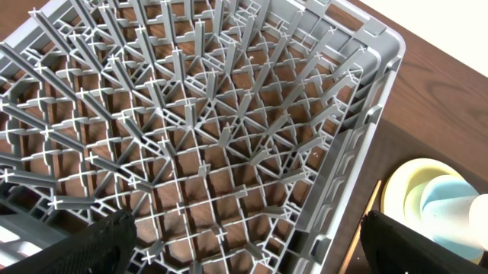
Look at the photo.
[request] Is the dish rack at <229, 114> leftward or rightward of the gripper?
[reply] left
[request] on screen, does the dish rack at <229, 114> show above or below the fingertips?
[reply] above
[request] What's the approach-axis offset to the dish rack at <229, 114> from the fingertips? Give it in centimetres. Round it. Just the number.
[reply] 29
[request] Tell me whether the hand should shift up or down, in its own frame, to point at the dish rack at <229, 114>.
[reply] down
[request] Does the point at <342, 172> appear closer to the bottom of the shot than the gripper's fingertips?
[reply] no
